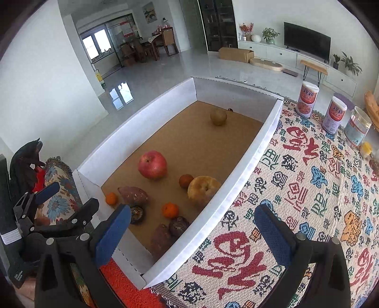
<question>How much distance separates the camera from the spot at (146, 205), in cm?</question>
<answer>29.1 centimeters</answer>
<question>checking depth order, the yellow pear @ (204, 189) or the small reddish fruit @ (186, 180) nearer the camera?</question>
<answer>The yellow pear</answer>
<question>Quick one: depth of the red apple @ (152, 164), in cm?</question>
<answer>28.2 centimeters</answer>
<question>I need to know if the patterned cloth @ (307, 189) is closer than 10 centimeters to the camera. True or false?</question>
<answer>False</answer>
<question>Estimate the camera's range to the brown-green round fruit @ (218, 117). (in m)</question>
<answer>0.371 meters</answer>
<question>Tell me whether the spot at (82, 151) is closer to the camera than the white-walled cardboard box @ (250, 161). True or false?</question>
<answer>False</answer>
